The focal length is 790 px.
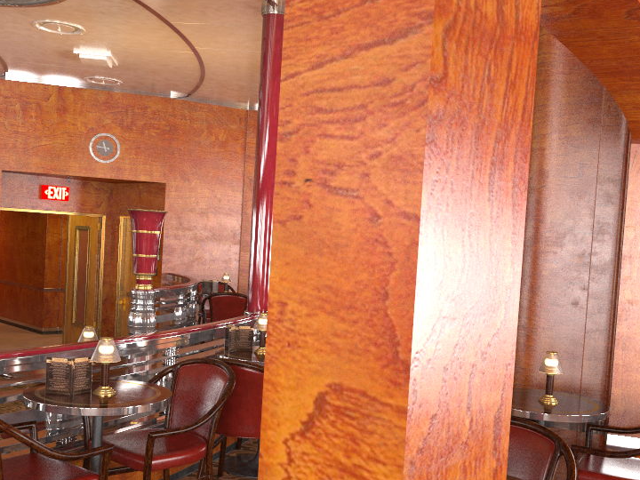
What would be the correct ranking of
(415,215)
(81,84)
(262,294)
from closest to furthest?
1. (415,215)
2. (262,294)
3. (81,84)

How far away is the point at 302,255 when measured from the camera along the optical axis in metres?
1.18

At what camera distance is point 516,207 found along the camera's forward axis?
129 centimetres

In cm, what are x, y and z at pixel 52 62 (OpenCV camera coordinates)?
(-294, -195, 889)

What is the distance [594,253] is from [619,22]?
105 inches

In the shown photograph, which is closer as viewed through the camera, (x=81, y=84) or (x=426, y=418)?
(x=426, y=418)

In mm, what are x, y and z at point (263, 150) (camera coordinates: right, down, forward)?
(-433, -685, 6127)

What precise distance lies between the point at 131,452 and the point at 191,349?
51.1 inches

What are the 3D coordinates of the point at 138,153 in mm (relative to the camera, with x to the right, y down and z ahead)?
(-2351, -1117, 10341)

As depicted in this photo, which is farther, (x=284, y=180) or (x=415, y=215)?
(x=284, y=180)

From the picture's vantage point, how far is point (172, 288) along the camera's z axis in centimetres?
807

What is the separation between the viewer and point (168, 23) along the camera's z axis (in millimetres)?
6833

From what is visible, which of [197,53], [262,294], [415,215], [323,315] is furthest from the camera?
[197,53]

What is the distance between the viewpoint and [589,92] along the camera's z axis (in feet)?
14.6

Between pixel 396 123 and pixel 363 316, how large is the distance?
0.27 m

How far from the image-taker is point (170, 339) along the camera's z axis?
453 centimetres

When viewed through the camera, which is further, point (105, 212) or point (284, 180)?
point (105, 212)

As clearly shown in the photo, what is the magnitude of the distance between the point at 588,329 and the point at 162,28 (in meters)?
4.58

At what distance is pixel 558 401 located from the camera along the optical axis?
12.7 ft

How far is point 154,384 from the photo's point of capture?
3764mm

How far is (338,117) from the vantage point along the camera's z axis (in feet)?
3.75

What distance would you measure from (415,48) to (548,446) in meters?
2.24

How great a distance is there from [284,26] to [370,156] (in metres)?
0.26
